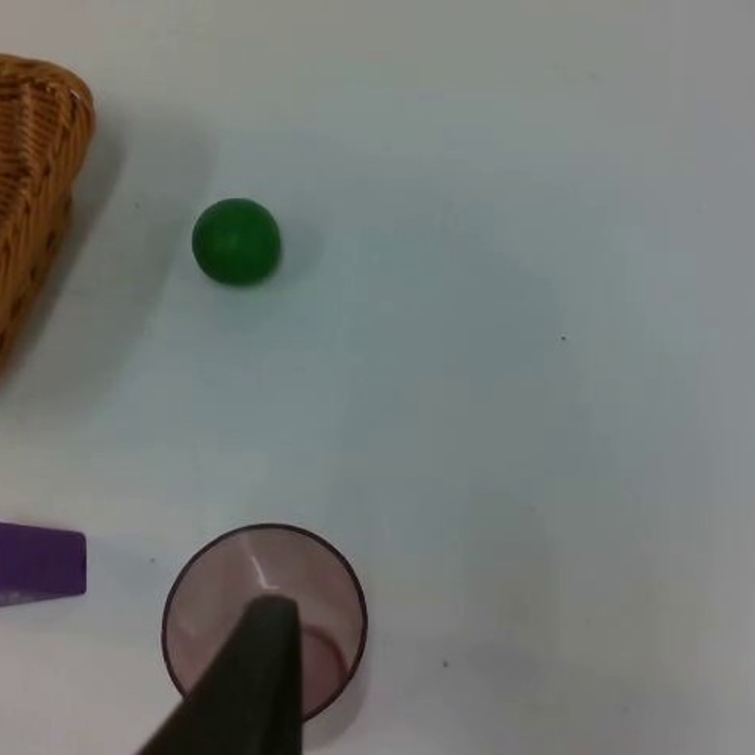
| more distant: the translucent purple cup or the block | the block |
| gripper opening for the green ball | 4.4 centimetres |
